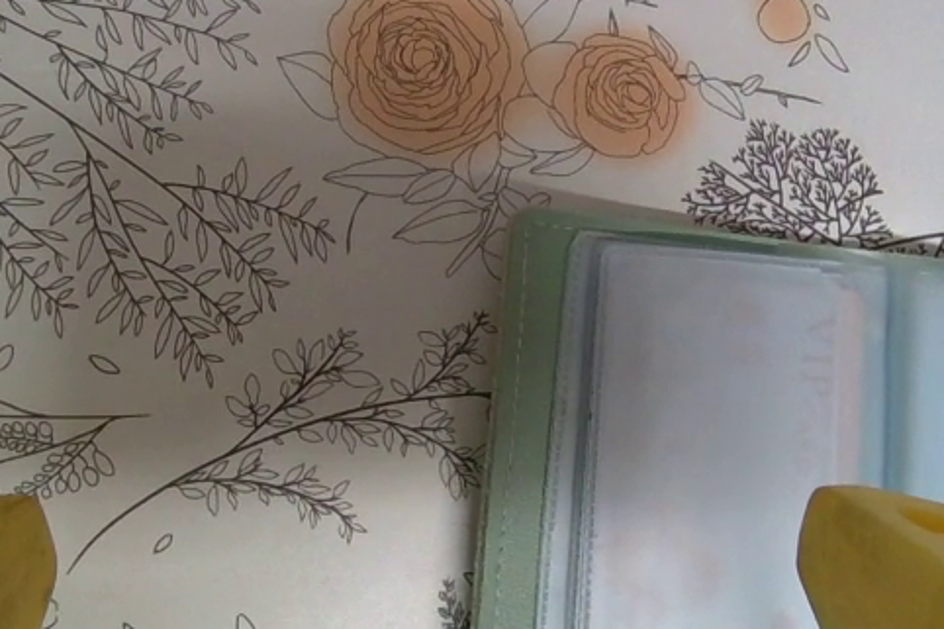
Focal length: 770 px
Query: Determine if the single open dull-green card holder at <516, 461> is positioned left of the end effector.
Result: No.
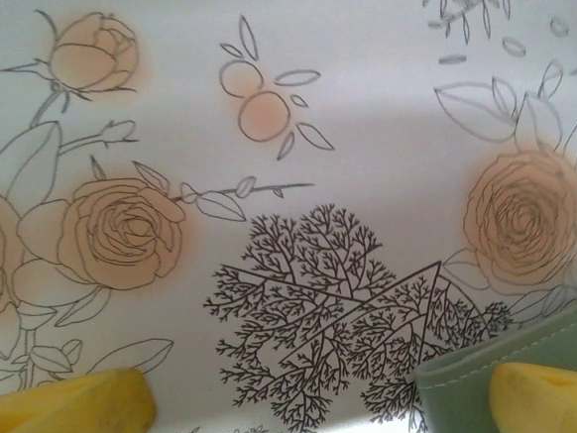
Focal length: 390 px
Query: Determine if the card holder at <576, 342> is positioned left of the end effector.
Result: No.
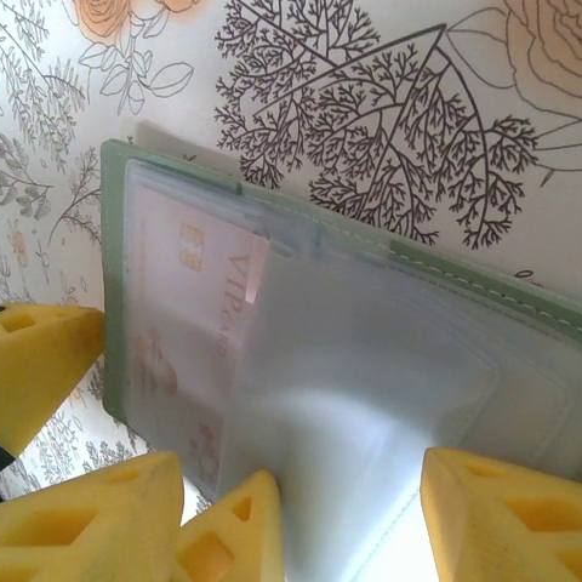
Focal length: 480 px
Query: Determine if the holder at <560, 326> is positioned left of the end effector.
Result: No.
